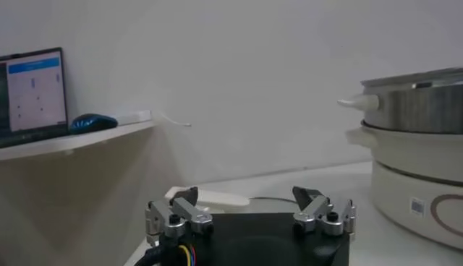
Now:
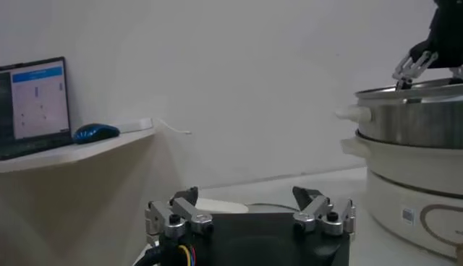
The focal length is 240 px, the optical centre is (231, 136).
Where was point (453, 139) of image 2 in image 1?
out of view
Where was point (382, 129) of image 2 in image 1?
[390, 117]
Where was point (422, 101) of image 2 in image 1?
[433, 85]
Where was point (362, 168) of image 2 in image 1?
[367, 162]
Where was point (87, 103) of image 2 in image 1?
[85, 95]
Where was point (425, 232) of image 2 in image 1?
[435, 223]
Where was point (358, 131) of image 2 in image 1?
[364, 121]
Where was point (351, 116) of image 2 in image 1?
[357, 104]
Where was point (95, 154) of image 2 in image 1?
[92, 143]
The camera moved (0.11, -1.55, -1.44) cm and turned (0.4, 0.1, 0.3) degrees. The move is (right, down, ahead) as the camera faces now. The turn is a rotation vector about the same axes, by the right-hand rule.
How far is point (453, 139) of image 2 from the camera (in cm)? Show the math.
In image 1: out of view, so can't triangulate
Depth ≈ 26.5 cm
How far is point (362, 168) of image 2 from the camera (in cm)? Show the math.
In image 1: (367, 162)
Lens distortion: small
Without the rotation = (367, 162) rotated by (-0.4, -0.1, -0.3) degrees = (367, 163)
Disparity in x = 367 - 362 = 5 px, too small to triangulate
Depth ≈ 68.0 cm
